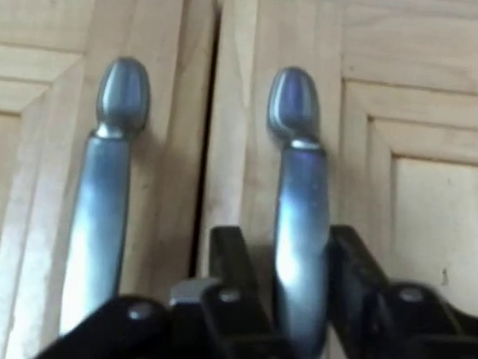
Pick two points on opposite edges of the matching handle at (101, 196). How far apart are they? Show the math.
Physical size ≈ 1.3 cm
Edge pixels: (77, 193), (128, 201)
Size in the image = √((128 − 77)² + (201 − 193)²) = 52 px
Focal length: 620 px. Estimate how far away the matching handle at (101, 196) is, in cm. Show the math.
Distance = focal length × physical size ÷ size in the image = 620 × 1.3 ÷ 52 = 15.5 cm
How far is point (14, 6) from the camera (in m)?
0.198
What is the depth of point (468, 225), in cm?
19.5
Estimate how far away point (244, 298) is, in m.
0.127
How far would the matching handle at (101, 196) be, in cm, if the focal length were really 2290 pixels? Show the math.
Distance = focal length × physical size ÷ size in the image = 2290 × 1.3 ÷ 52 = 57.2 cm
